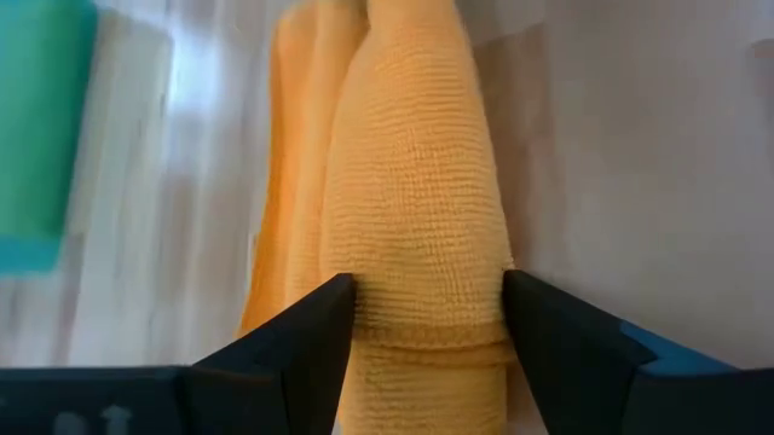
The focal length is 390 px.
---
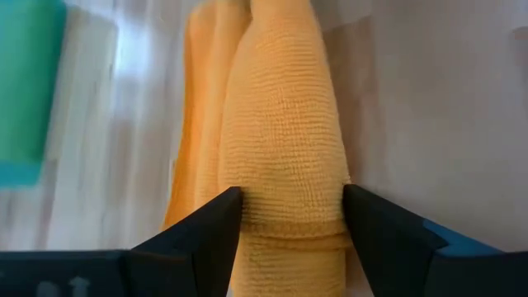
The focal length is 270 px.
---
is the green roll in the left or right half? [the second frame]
left
